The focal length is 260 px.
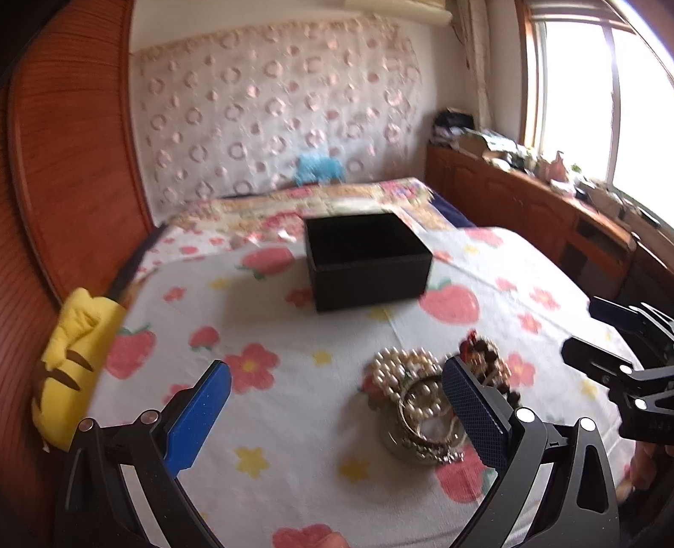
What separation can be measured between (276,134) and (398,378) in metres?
2.055

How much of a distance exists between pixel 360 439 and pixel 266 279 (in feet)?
0.738

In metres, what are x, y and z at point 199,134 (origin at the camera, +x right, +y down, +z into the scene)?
(-1.058, -1.098, 1.616)

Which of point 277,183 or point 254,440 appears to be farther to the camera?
point 277,183

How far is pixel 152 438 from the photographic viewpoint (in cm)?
5.0

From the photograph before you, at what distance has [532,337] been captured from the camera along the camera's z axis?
23.1cm

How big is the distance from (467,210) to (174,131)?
7.672ft

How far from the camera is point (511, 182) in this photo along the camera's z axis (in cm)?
125.5

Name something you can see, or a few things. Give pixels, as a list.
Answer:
- yellow plush toy [78,364]

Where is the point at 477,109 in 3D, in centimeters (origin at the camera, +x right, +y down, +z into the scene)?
(114.3, -136.7, 160.7)

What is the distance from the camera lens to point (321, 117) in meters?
1.803

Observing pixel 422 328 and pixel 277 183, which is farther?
pixel 277 183

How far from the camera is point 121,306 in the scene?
1.525ft

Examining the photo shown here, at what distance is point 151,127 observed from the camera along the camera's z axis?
1.438 metres

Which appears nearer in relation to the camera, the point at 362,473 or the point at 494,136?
the point at 362,473

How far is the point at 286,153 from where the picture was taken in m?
1.911

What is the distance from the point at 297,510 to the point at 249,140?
2.133 metres

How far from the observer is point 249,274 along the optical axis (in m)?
0.335
